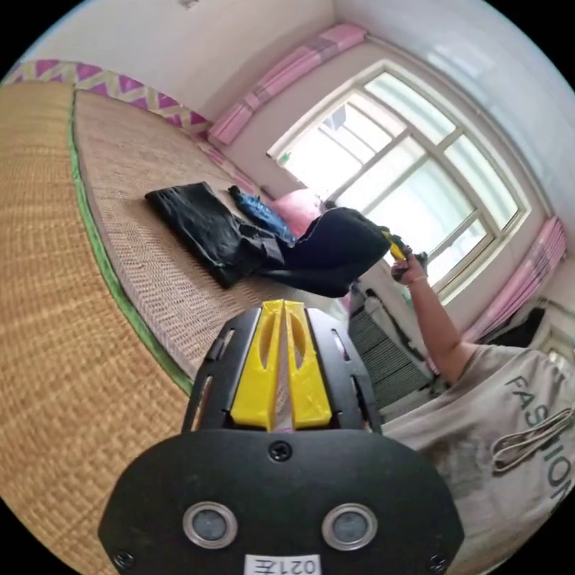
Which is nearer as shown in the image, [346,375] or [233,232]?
[346,375]

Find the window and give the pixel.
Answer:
(403, 181)

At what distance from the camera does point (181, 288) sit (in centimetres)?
24.8

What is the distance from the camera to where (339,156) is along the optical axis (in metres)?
1.496

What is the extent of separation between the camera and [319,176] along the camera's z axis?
1.577 meters

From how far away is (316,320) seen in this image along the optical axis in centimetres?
10.2

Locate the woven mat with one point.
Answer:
(52, 294)

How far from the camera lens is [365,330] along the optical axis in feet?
4.718

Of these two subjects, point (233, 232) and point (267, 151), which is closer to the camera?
point (233, 232)

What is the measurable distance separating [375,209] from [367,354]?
3.916ft

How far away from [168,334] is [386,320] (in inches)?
58.84

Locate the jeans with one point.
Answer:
(242, 237)

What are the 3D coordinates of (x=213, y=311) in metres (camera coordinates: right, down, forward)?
(-0.104, 0.033, 0.267)

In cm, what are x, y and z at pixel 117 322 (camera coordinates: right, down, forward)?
(-16.6, 3.1, 14.9)

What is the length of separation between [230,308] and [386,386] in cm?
173.5

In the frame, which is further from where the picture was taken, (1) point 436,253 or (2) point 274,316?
(1) point 436,253

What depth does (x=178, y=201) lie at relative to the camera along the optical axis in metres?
0.353

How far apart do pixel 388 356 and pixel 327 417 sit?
65.63 inches

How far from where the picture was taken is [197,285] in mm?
277

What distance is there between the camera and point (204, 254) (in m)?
0.315
